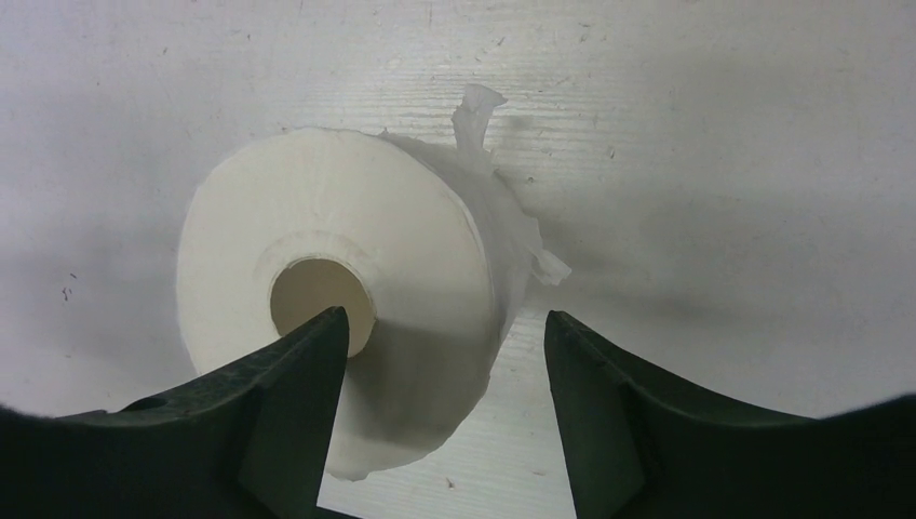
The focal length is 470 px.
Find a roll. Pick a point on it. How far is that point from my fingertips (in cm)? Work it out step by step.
Where the fingertips would meet: at (445, 316), depth ≈ 14.9 cm
Roll: at (357, 243), depth ≈ 13.7 cm
Forward = object depth − fingertip depth = 13.7 − 14.9 = -1.2 cm
Right of the fingertips ≈ -2.6 cm
Down from the fingertips ≈ -2.3 cm
Total distance = √(forward² + right² + down²) = √((-1.2)² + (-2.6)² + (-2.3)²) = 3.7 cm
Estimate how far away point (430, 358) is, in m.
0.139
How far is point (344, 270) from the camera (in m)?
0.140
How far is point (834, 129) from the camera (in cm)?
18.7
